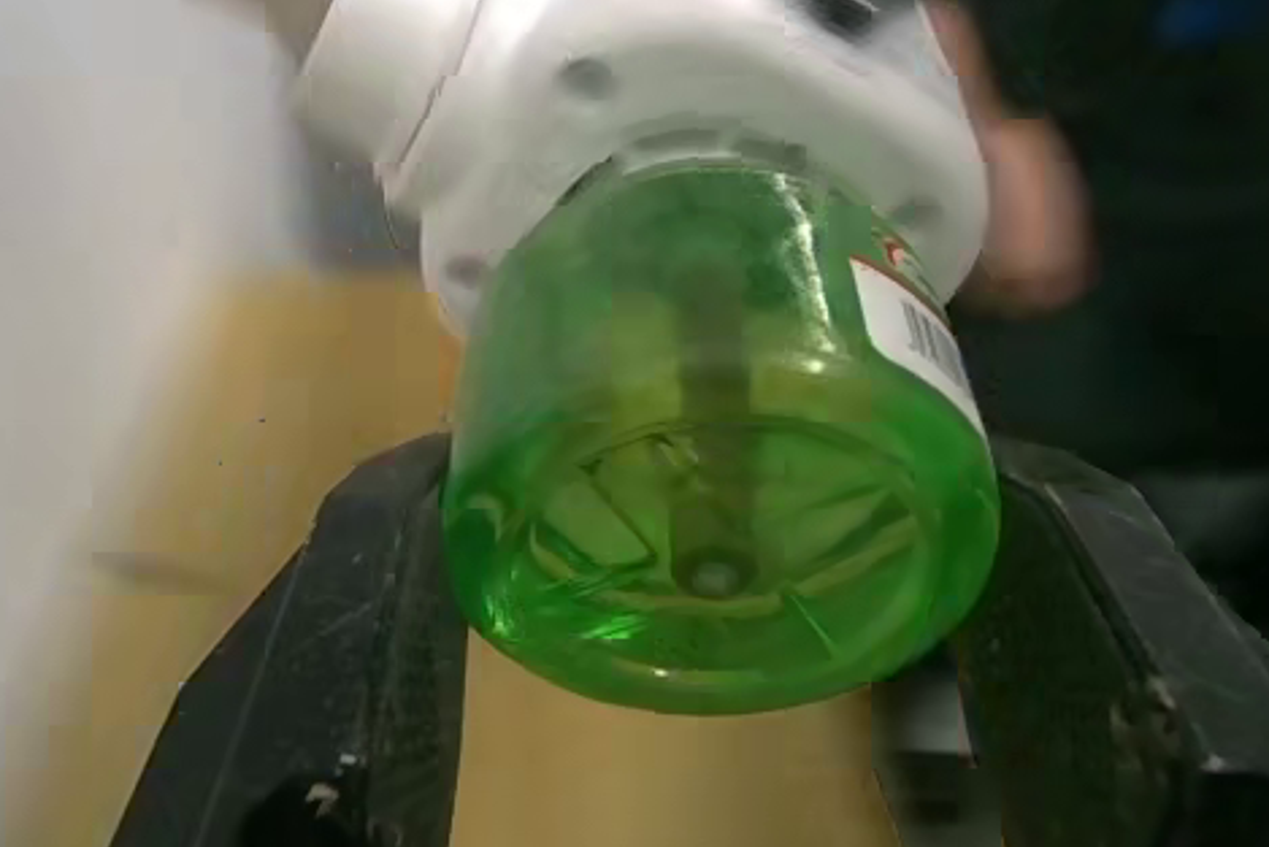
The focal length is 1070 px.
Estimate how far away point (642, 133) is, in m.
0.097
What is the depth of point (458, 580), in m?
0.081
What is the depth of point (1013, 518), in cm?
7.9
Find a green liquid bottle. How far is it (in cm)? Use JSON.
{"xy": [723, 488], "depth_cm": 7.6}
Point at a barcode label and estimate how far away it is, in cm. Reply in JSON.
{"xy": [902, 326], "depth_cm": 7.8}
